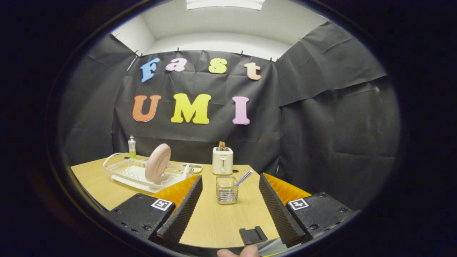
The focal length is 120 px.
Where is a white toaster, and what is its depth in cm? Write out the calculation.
Position in the image: (222, 156)
Edges: (212, 160), (232, 160)
Apparent size = 232 - 212 = 20 px
True size ≈ 11.7 cm
Distance from the camera = focal length · true size / apparent size = 120 · 11.7 / 20 = 70.2 cm
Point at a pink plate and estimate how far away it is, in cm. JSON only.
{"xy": [157, 161], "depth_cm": 35.0}
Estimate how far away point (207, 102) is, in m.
1.023
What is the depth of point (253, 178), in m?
0.591
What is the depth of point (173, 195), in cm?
8.3
